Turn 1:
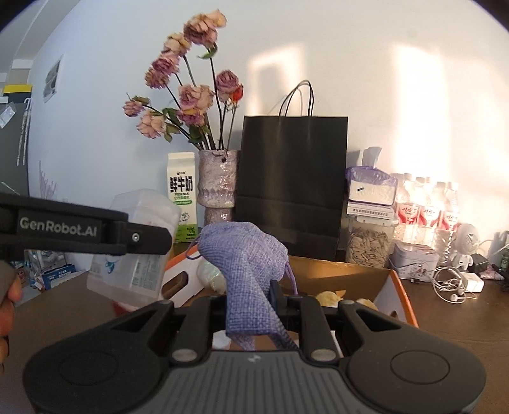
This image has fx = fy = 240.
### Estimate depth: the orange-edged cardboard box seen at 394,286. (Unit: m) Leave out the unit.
0.287

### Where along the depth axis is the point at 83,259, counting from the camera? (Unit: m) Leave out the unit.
1.212

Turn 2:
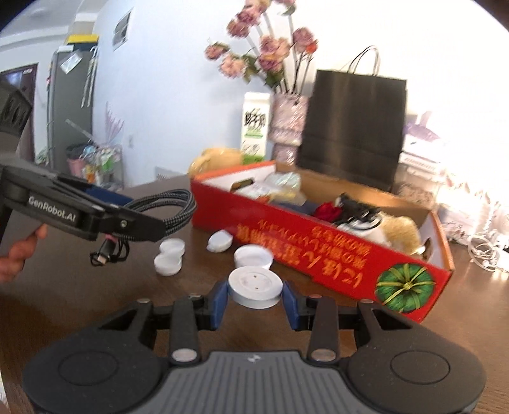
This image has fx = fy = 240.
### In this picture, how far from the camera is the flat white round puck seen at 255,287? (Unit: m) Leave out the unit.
0.131

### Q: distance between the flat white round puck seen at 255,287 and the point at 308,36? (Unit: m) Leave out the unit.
0.580

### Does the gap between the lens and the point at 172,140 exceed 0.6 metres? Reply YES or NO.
YES.

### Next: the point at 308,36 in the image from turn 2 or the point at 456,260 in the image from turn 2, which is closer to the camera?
point at 456,260 in the image from turn 2

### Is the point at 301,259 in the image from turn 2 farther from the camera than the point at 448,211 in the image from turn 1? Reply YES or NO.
NO.

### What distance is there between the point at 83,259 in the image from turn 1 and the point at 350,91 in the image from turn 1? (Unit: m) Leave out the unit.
1.615

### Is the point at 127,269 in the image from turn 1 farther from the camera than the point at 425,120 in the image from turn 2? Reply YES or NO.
NO.

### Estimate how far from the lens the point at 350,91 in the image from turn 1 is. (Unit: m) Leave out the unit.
0.494

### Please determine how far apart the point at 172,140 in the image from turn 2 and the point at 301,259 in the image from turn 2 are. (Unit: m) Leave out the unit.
1.131

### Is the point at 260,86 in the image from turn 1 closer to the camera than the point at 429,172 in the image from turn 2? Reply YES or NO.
NO.

